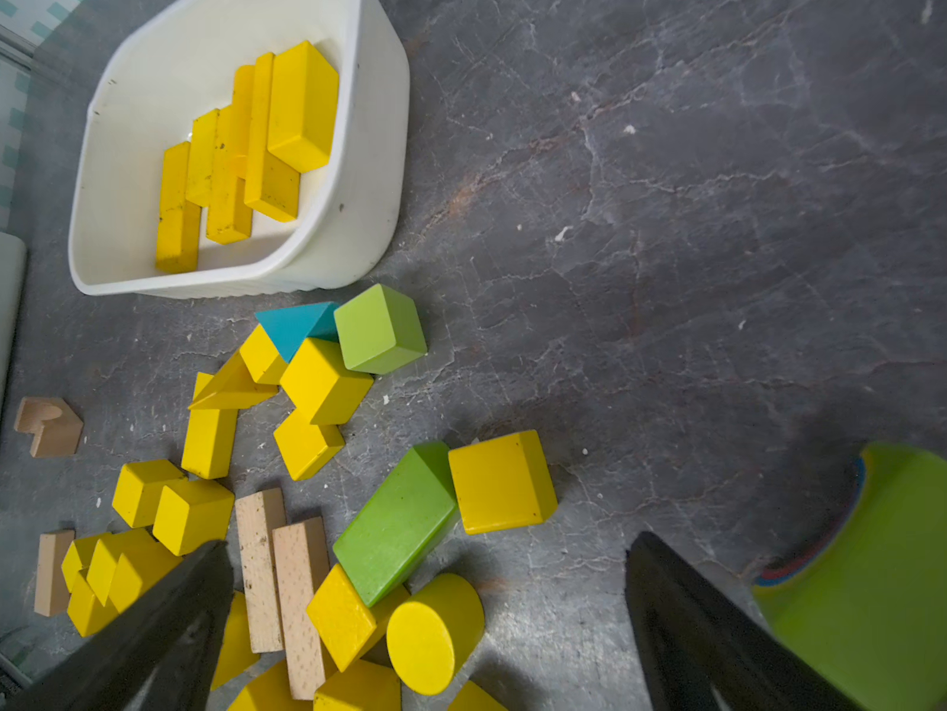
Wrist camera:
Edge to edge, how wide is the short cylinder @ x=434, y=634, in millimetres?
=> Just about 32 millimetres.
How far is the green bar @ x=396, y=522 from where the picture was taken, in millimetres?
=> I'd say 164 millimetres.
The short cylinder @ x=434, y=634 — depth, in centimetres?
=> It's 15.0 centimetres away.
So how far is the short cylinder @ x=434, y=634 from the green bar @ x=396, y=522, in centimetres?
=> Approximately 4.0 centimetres.
